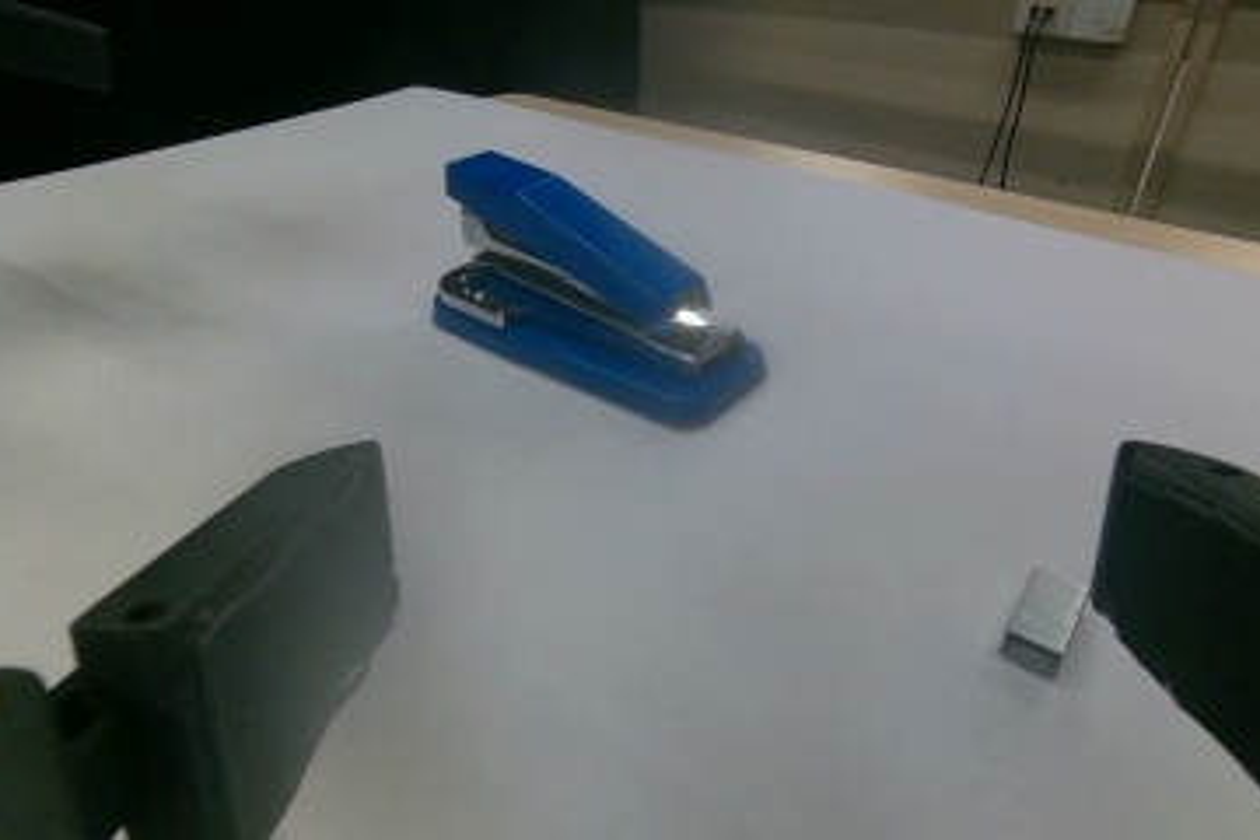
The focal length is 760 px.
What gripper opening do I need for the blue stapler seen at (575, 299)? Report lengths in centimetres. That'd be about 5.8cm.
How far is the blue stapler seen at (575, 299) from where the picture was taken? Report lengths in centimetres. Approximately 27.0cm.
